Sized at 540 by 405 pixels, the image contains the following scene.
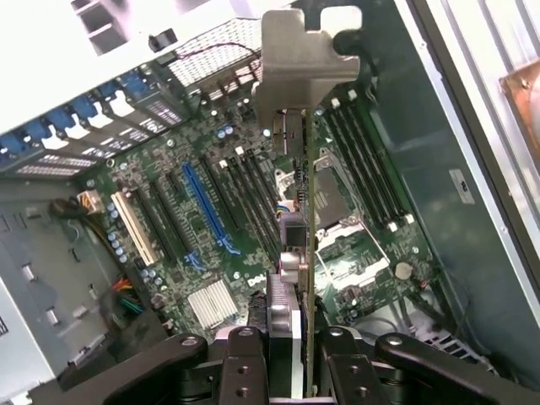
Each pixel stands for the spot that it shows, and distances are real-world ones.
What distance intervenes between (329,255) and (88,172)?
285mm

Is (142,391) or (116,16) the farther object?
(116,16)

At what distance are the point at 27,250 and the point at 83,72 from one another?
0.493ft

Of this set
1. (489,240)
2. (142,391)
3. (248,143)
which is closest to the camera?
(142,391)

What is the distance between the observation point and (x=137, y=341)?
0.30 m

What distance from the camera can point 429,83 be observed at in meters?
0.22

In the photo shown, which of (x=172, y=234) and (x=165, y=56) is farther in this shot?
(x=172, y=234)

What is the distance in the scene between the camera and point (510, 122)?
0.39 meters

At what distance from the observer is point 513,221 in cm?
22.5

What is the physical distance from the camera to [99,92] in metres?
0.25

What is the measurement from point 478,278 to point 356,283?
108 millimetres

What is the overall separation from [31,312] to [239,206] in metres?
0.21

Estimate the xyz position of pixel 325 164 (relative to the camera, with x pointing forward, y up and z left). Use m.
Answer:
(0.367, 0.046, -0.062)

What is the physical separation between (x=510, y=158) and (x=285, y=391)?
0.42m

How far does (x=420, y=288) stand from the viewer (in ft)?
1.22

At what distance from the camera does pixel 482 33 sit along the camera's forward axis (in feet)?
1.27

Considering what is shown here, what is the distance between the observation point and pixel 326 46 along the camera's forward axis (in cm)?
9.3

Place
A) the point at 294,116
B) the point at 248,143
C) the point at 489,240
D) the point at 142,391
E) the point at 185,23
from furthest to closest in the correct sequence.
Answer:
the point at 248,143 > the point at 489,240 > the point at 185,23 > the point at 294,116 > the point at 142,391

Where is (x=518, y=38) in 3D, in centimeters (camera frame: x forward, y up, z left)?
(38.7, 19.8, -29.3)

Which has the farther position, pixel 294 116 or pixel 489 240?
pixel 489 240

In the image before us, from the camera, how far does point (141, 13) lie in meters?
0.37

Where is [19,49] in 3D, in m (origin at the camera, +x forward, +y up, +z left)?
(0.372, 0.178, 0.282)

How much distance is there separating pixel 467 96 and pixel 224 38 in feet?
0.60
